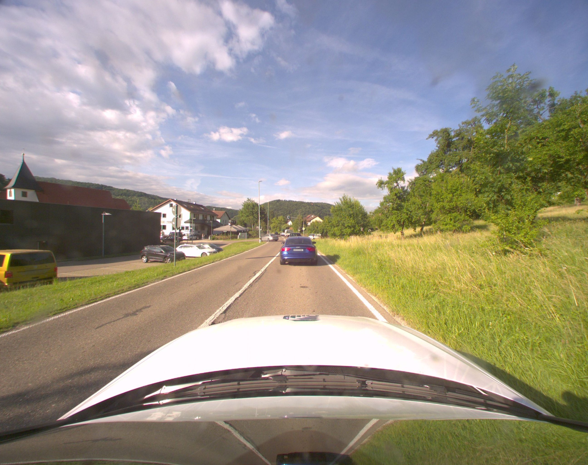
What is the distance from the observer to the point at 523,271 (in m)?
4.82

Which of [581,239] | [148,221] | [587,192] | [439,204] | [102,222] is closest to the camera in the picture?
[581,239]

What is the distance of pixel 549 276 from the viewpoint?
14.9 feet

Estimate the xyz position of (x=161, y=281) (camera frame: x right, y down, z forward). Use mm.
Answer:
(-4454, 1601, 7149)

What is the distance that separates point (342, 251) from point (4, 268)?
1772cm

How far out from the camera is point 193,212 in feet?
191

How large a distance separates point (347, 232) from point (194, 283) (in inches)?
952

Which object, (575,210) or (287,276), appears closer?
(287,276)

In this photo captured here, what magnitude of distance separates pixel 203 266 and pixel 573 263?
1203 centimetres

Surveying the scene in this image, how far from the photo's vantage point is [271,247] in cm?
2450

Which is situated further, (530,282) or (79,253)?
(79,253)

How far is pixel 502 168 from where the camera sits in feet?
27.0

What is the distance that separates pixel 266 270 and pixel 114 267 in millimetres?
17034

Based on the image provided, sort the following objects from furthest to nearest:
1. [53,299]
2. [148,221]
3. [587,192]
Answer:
1. [148,221]
2. [587,192]
3. [53,299]

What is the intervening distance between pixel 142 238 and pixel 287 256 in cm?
3058

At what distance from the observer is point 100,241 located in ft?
85.4

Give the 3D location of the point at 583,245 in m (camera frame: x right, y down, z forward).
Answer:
(8.35, 0.40, 6.43)

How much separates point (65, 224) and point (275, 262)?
25.7 meters

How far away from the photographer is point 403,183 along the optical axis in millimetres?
23415

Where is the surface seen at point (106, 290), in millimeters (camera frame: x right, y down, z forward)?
(-5303, 1607, 6076)

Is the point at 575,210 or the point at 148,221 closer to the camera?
the point at 575,210

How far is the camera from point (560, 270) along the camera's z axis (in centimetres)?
478

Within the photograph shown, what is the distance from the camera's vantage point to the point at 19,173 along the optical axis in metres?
54.5
